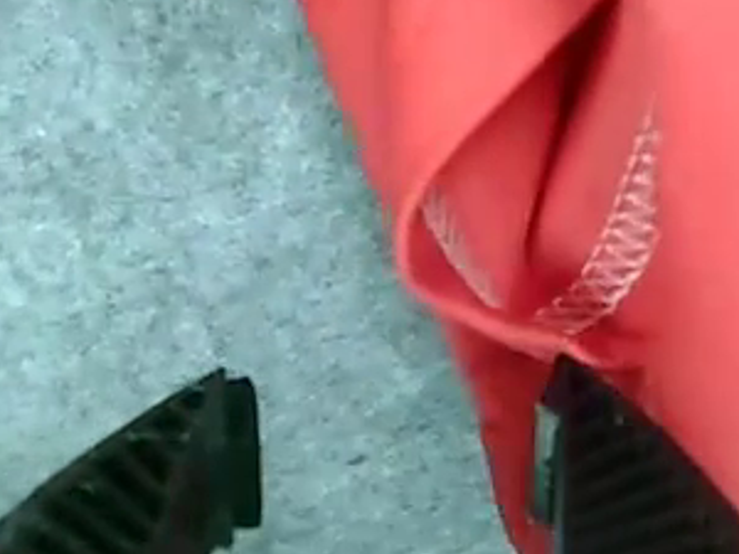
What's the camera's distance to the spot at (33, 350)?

171 millimeters.

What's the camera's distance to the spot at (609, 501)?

109 millimeters.

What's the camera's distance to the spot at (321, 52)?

145 millimeters.

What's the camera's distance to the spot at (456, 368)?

173 millimeters.

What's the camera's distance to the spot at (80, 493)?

108 millimeters.

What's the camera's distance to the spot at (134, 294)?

166 millimeters.

